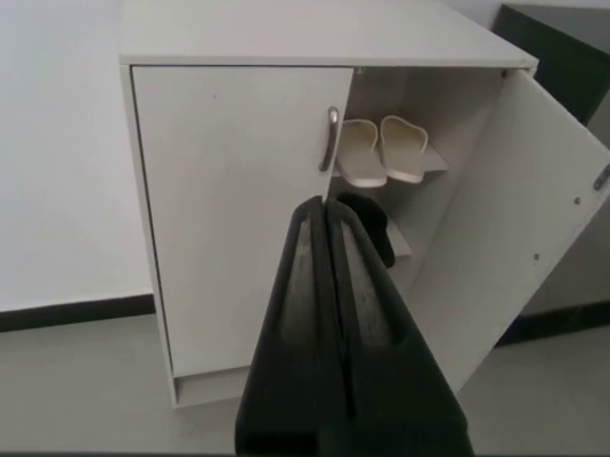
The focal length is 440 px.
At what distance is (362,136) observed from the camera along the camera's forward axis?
705mm

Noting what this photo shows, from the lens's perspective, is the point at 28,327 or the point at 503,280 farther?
the point at 28,327

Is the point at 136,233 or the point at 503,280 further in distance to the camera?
the point at 136,233

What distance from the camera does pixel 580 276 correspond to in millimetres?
1065

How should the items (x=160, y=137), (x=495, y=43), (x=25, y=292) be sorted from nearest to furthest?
(x=160, y=137)
(x=495, y=43)
(x=25, y=292)

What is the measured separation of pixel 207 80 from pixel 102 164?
42.6cm

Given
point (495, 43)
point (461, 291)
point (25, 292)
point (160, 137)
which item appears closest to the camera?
point (160, 137)

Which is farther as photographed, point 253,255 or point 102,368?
point 102,368

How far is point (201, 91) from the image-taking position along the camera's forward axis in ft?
1.466

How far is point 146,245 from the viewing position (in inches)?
21.55

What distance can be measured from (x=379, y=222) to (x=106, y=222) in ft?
1.803

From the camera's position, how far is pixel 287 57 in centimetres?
45.0

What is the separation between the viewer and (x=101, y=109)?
2.324 ft

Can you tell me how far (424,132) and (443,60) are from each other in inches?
8.96

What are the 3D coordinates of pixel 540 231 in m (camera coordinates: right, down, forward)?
(0.316, 0.005, 0.597)

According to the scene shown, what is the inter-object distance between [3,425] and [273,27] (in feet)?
3.000

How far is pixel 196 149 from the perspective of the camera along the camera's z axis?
1.607ft

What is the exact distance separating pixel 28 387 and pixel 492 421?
1.065m

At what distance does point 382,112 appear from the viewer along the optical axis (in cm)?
85.9

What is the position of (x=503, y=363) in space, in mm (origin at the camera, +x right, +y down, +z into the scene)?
(529, 362, 1180)

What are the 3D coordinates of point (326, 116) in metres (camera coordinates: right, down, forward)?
(0.024, -0.132, 0.517)

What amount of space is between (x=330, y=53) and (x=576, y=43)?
16.94 inches

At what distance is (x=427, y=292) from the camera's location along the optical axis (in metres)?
0.866
